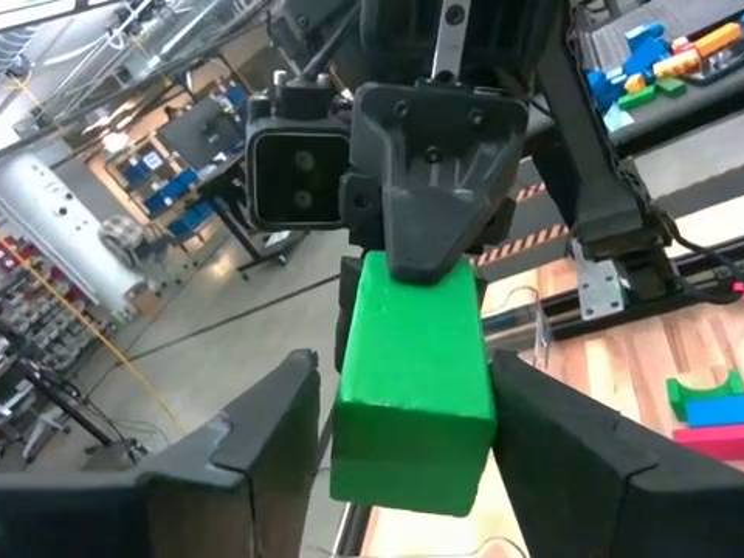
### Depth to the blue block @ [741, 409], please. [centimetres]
41.7

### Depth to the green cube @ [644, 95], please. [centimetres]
85.3

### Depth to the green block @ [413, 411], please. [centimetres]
9.0

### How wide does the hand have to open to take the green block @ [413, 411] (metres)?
0.028

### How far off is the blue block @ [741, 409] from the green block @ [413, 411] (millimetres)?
460

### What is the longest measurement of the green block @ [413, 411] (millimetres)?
49

